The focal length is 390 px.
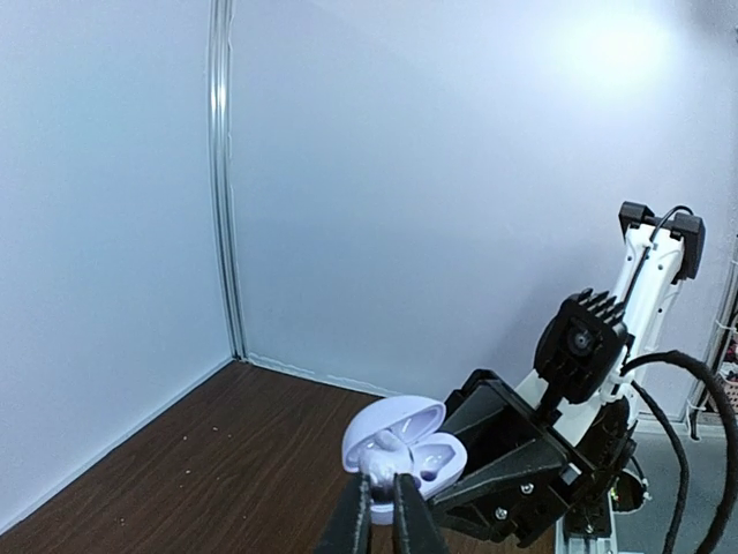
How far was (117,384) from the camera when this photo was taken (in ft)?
1.883

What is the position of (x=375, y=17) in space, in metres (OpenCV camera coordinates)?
(-0.007, -0.482, 0.578)

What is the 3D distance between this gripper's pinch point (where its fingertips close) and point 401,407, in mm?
55

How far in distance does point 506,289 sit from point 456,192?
18.8 centimetres

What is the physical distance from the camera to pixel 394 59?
0.594m

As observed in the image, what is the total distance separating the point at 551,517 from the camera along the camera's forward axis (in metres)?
0.172

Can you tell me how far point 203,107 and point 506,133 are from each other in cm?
60.6

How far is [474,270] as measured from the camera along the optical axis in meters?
0.659

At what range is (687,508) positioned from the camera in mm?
392

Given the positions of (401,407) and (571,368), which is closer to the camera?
(401,407)

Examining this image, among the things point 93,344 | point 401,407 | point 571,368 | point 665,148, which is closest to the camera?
point 401,407

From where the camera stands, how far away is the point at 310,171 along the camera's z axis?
714 mm

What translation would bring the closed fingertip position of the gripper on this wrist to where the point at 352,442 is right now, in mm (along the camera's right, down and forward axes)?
(-11, 3, 42)

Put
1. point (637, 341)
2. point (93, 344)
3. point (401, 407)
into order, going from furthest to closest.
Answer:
1. point (93, 344)
2. point (637, 341)
3. point (401, 407)

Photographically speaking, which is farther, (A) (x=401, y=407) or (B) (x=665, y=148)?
(B) (x=665, y=148)

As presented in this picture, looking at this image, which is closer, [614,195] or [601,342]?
[601,342]

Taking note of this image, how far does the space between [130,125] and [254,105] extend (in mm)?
261

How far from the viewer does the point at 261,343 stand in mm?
892

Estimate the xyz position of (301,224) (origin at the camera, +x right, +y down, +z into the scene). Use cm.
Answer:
(-15.5, -12.7, 75.6)

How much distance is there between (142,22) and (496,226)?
73.8cm

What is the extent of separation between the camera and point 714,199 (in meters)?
0.467

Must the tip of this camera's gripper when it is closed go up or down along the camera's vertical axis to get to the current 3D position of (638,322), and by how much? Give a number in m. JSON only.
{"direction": "up", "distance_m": 0.021}

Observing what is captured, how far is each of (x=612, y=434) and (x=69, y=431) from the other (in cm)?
74.3

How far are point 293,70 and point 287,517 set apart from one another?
76.2cm

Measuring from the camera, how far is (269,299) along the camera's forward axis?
841 millimetres

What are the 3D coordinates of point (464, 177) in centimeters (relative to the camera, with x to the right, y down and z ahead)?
(14.1, -18.5, 61.8)

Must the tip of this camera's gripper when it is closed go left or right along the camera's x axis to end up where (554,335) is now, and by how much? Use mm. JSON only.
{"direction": "right", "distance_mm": 86}
